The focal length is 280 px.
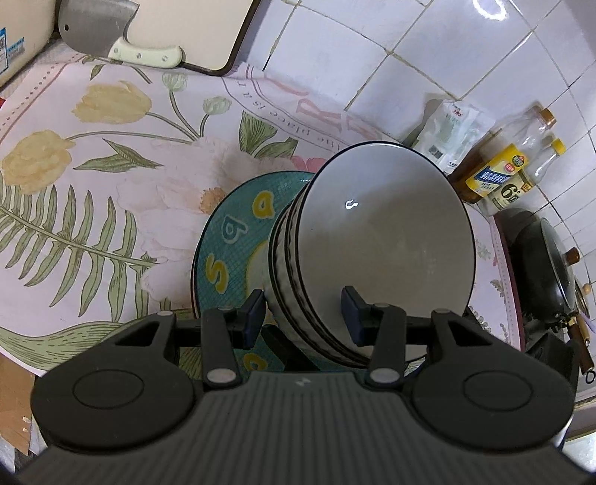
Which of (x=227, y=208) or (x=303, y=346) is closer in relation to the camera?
(x=303, y=346)

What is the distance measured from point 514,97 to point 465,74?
116 mm

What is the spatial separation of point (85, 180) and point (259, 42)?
1.005 feet

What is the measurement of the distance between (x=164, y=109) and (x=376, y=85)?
0.314m

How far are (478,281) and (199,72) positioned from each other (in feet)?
1.766

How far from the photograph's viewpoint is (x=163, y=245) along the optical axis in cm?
21.0

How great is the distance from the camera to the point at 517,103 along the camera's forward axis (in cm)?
34.7

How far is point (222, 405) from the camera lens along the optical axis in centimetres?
5.1

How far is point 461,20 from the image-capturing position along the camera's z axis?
26.1cm

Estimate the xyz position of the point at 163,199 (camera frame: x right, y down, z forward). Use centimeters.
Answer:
(-12.4, -2.9, 22.8)

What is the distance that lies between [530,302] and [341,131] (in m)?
0.557

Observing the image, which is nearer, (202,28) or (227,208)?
(227,208)

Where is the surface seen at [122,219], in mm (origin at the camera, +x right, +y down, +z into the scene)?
(-152, -11, 202)

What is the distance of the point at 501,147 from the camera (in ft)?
1.320

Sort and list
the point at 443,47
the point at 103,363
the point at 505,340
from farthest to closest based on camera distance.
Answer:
the point at 505,340 > the point at 443,47 > the point at 103,363

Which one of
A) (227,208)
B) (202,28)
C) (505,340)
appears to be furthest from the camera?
(505,340)

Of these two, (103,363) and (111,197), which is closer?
(103,363)

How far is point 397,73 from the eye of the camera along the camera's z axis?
1.195 feet

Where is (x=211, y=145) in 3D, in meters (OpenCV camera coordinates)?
(-0.096, -0.092, 0.277)

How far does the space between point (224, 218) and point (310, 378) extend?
0.511ft

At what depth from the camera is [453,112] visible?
0.369 metres

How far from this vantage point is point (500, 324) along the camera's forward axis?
0.381 m

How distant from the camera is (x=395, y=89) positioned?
389mm
